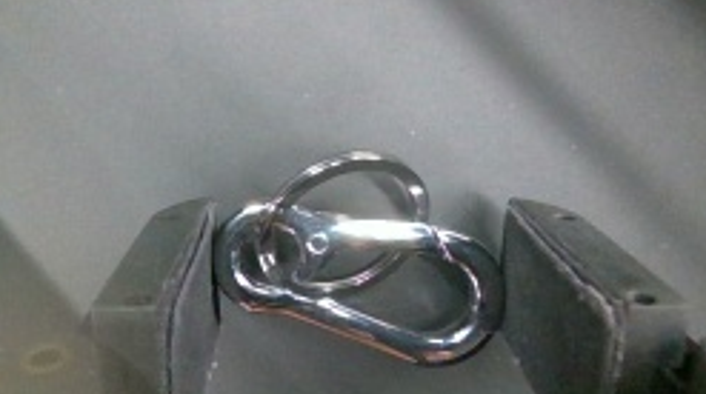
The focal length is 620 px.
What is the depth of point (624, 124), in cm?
11.4
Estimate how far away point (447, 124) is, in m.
0.114
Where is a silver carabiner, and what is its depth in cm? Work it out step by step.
Location: (267, 286)
Edge pixels: (245, 210), (501, 291)
Size in the image = √((501 − 245)² + (291 − 210)²) = 269 px
Real size ≈ 4.1 cm
Distance = focal length × real size / size in the image = 620 × 4.1 / 269 = 9.4 cm
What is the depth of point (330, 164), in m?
0.114
